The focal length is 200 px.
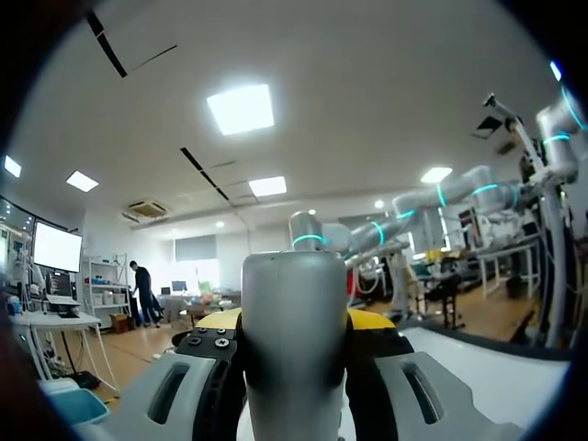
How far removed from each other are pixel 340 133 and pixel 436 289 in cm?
242.9

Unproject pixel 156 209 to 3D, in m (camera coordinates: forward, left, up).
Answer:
(3.267, 2.963, 0.367)

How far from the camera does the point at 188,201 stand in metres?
3.380

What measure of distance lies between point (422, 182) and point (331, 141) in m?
2.928

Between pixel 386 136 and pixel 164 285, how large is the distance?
600.1 cm

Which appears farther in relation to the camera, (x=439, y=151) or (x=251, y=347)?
(x=439, y=151)

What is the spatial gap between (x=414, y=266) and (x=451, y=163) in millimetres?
2674

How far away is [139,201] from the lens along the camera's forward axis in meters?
2.796

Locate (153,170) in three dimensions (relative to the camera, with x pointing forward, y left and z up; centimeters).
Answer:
(214.7, 208.6, 82.3)

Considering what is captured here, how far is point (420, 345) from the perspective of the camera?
0.431 m

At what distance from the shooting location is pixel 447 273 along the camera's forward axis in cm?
181.8

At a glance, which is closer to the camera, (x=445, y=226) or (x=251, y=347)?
(x=251, y=347)

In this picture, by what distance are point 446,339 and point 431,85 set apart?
7.799 ft

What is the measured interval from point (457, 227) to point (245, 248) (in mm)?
5591

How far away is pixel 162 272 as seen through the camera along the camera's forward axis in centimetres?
429.5

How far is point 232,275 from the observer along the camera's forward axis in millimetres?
4512

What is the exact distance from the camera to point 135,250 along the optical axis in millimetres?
3593

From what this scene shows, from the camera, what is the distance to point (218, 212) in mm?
4021

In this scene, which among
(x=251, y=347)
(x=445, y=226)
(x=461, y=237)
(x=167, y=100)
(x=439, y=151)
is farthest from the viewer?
(x=445, y=226)

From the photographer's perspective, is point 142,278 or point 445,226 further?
point 445,226

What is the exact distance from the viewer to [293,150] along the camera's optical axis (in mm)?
2530

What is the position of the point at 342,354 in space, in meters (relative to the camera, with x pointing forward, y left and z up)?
(0.076, -0.020, -0.059)

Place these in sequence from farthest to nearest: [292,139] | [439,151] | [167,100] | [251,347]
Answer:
[439,151]
[292,139]
[167,100]
[251,347]
